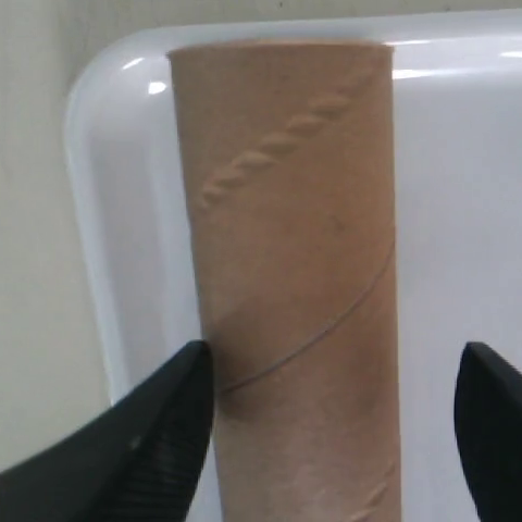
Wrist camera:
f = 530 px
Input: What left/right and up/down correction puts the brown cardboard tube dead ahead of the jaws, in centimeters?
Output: 1 to the left; 6 up
